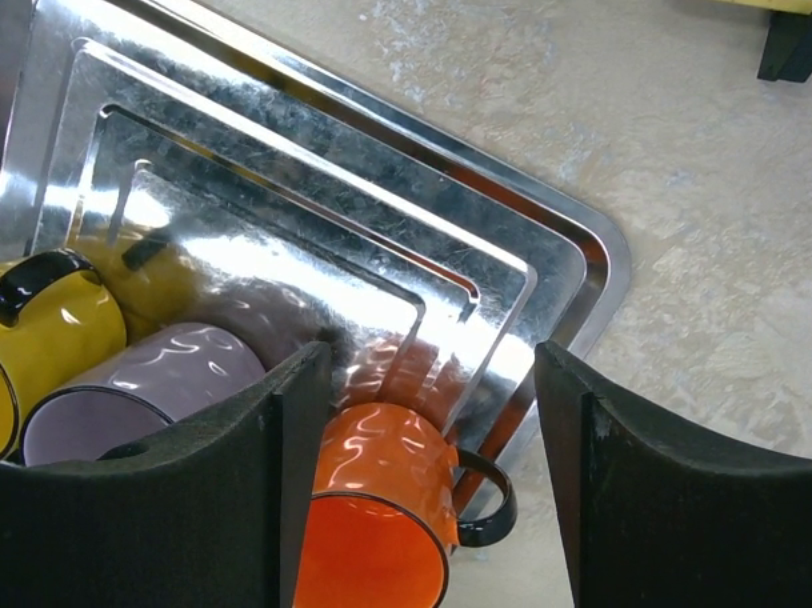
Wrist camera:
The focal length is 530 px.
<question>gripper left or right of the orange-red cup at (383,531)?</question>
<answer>right</answer>
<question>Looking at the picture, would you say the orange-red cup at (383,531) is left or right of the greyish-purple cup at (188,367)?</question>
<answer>right</answer>
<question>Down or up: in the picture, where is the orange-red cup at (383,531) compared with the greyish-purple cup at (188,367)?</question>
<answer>down</answer>
